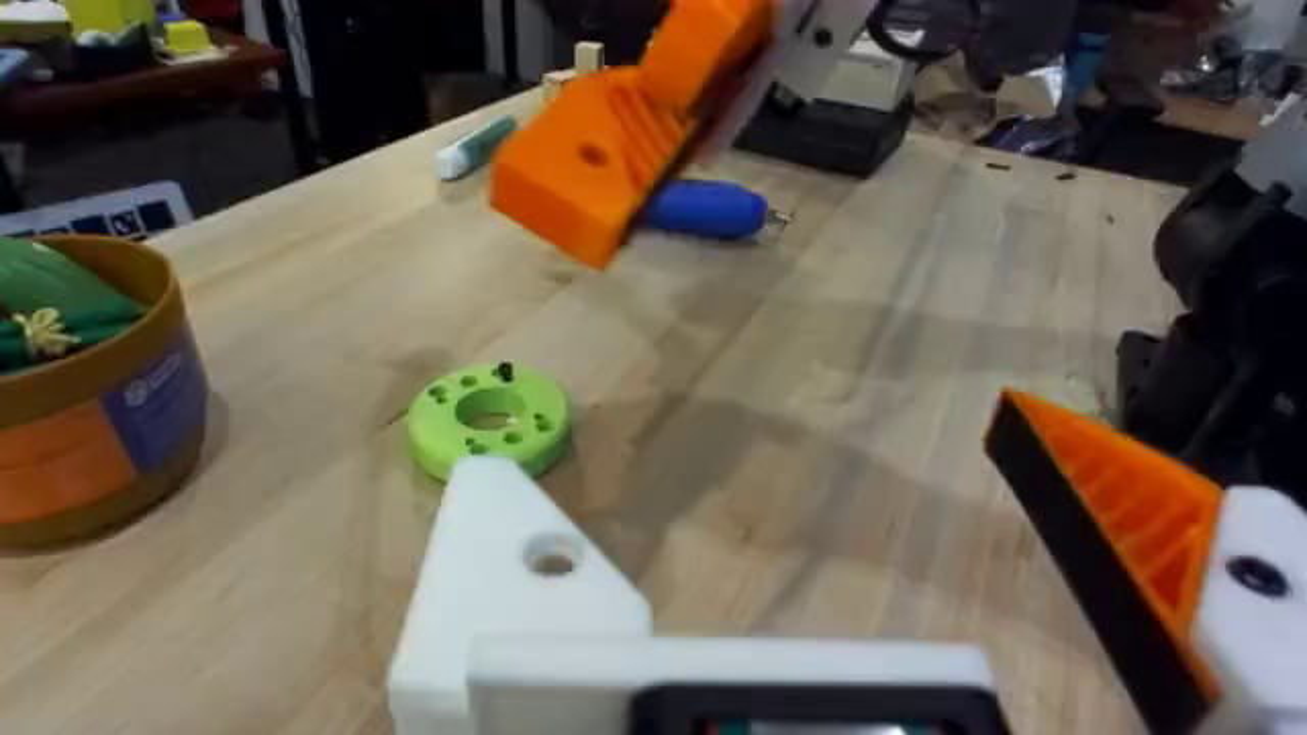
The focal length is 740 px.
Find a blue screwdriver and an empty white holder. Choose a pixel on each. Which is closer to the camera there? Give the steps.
Blue screwdriver: pixel (703, 209), depth ≈ 61.9 cm
Empty white holder: pixel (519, 593), depth ≈ 12.6 cm
Depths: 12.6 < 61.9
Closer: empty white holder
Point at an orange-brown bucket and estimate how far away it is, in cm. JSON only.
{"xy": [84, 409], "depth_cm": 31.3}
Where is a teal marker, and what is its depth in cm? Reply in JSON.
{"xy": [474, 145], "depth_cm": 73.0}
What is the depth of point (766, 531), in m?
0.377
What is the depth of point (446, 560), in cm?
13.0
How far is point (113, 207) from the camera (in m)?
1.331
